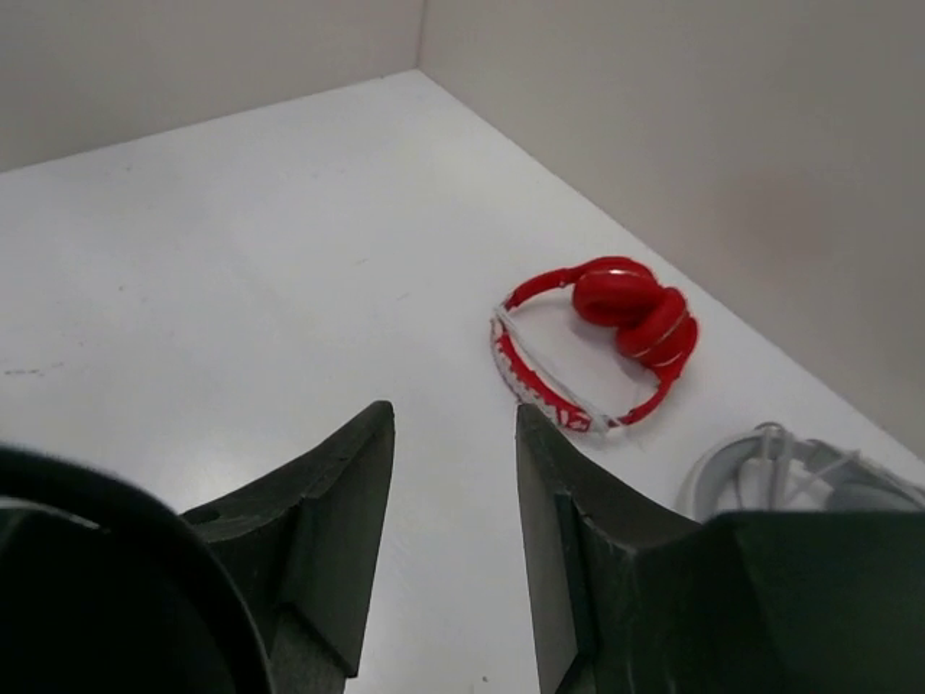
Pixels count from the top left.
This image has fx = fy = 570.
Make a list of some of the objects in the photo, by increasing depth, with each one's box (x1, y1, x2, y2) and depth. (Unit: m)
gray headphones: [678, 424, 925, 522]; 0.469 m
red headphones: [491, 256, 698, 432]; 0.537 m

